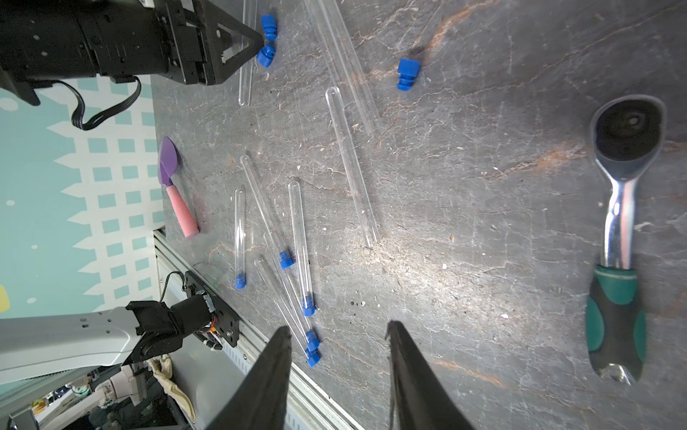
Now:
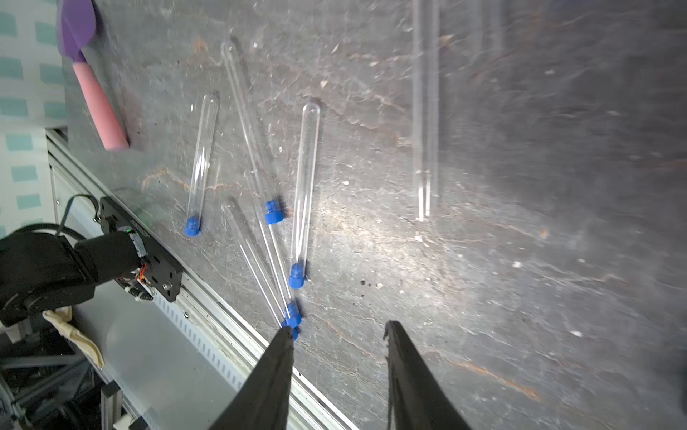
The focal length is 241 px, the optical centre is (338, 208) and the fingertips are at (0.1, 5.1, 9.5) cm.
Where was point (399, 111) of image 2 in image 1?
[342, 174]
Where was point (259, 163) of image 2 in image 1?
[272, 226]
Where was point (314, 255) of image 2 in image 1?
[317, 287]
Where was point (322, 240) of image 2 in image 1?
[320, 274]
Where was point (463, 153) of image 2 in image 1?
[385, 193]
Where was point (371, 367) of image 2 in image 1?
[376, 379]
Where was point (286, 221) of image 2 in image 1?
[295, 265]
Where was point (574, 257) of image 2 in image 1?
[478, 252]
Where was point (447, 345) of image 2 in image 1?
[421, 346]
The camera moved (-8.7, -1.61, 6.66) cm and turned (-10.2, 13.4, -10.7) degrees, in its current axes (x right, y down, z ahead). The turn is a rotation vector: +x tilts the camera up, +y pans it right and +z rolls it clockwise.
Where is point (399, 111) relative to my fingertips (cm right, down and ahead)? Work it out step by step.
Match in image 1: (342, 174)
Lens distortion: small
Corrected for the turn = (342, 174) rotated by (10.2, -13.4, 10.7) degrees = (295, 123)
Shift in x = 295 - 399 = -104 px
Pixels from centre = 295 - 338 = -43 px
Depth = (focal length * move right - pixels from centre * move ahead) / shift = (241 * (-8.7) - (-43) * 6.66) / (-104) = (-2096.7 - (-286.38)) / (-104) = -1810.32 / (-104) = 17.4 cm
Right of the camera: about 4.4 cm
Down from the camera: about -6.5 cm
From the fingertips = (right, down, depth) - fingertips = (4.4, -6.5, 17.4) - (0.1, 5.1, 9.5) = (4.3, -11.6, 7.9) cm
Between the fingers? no
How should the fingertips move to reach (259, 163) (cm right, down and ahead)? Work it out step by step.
Match in image 1: (272, 226)
Lens distortion: small
Corrected for the turn = (272, 226) rotated by (10.2, -13.4, 10.7) degrees = (207, 163)
Shift in x = 207 - 259 = -52 px
Pixels from centre = 207 - 338 = -131 px
Depth = (focal length * move right - pixels from centre * move ahead) / shift = (241 * (-8.7) - (-131) * 6.66) / (-52) = (-2096.7 - (-872.46)) / (-52) = -1224.24 / (-52) = 23.5 cm
Right of the camera: about -7.7 cm
Down from the camera: about -4.2 cm
From the fingertips = (right, down, depth) - fingertips = (-7.7, -4.2, 23.5) - (0.1, 5.1, 9.5) = (-7.8, -9.3, 14.0) cm
Between the fingers? no
